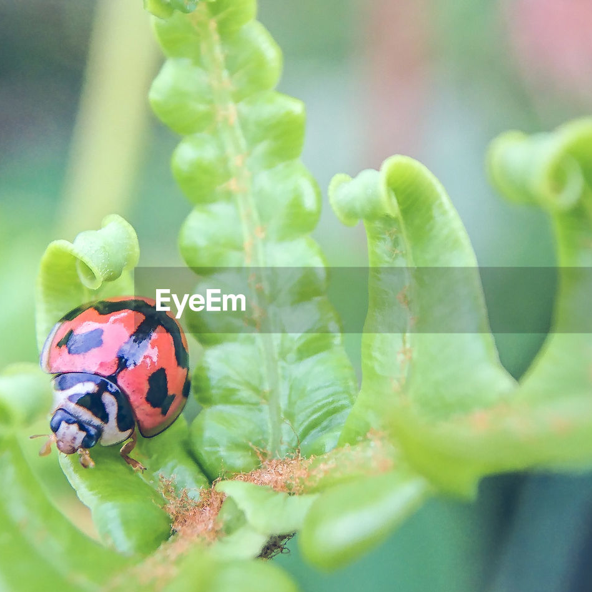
The range from the camera to the green leaf at <418, 311> is 3 centimeters.
From the viewpoint of this photo, pixel <231, 153> is 4 centimeters away.
Along the camera's viewing axis, the ladybug shell is 4 centimeters out.
Straight-line distance, the green leaf at <418, 311> to the light green curled tip at <85, 270>: 1 centimeter.
